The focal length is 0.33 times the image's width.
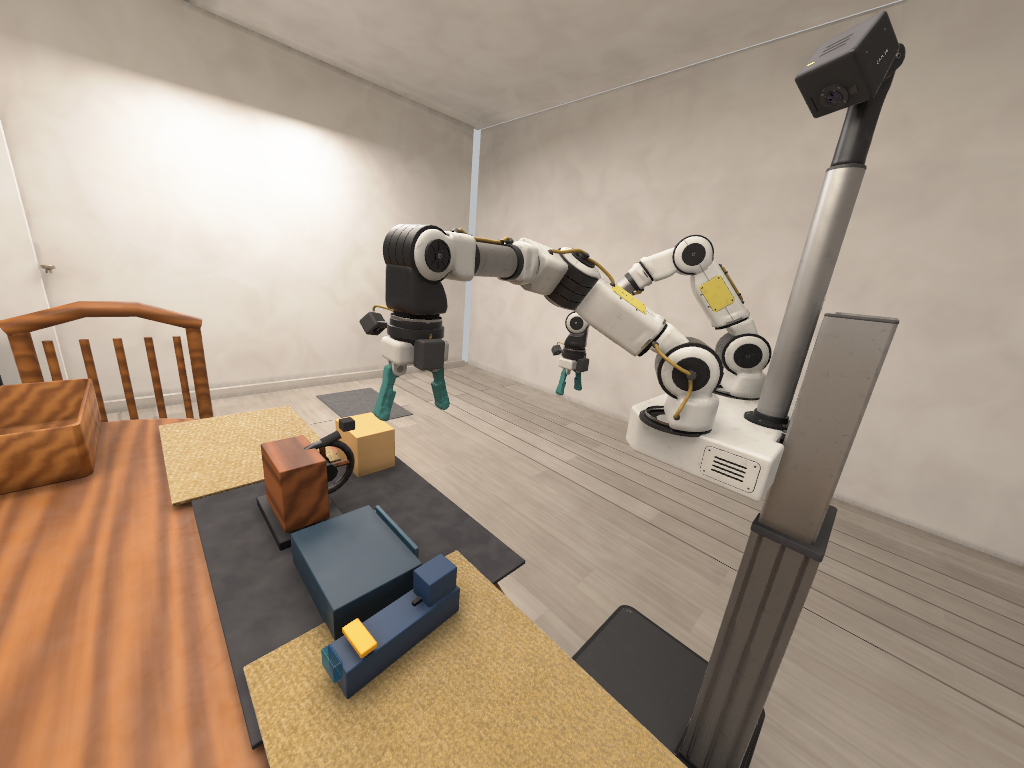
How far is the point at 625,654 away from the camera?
112.0cm

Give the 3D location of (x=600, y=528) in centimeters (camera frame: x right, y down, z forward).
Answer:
(49.6, 80.9, 207.1)

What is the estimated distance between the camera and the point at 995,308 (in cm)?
202.2

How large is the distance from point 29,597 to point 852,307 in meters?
3.60

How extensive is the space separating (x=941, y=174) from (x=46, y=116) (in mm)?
5457

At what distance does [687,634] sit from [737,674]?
0.85 m

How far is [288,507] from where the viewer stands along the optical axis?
68.6 cm

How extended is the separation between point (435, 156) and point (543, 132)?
1.25 m

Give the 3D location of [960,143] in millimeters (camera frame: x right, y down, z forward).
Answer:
(2461, -1319, 2029)

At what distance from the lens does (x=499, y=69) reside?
10.383ft

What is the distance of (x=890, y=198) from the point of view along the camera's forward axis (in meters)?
2.24

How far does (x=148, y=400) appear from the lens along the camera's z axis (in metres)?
3.03

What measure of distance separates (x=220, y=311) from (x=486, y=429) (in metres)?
2.56

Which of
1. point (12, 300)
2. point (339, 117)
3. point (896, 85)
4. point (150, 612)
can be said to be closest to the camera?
point (150, 612)

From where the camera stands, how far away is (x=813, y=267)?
2.132 feet

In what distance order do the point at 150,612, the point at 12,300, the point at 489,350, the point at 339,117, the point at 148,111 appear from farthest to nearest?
1. the point at 489,350
2. the point at 339,117
3. the point at 148,111
4. the point at 12,300
5. the point at 150,612

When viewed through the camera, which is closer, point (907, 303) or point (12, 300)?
point (907, 303)

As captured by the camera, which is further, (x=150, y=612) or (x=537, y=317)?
(x=537, y=317)

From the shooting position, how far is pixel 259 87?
3048 millimetres

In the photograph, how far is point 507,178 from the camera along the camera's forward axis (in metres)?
4.41

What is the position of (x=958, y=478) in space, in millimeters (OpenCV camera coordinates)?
(2658, 563, 2202)

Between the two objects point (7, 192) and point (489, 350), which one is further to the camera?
point (489, 350)

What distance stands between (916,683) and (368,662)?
2.05 meters
